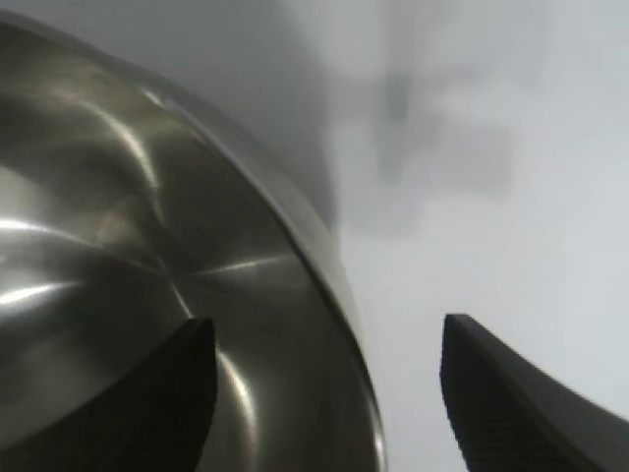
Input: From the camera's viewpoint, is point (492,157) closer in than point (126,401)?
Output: No
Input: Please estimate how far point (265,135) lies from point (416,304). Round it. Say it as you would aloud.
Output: Nine centimetres
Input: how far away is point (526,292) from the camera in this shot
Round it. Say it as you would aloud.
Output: Nineteen centimetres
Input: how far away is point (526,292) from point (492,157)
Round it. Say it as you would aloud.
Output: Five centimetres
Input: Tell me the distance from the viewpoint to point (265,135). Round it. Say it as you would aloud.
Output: Nineteen centimetres
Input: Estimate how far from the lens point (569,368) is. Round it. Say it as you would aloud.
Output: Nineteen centimetres
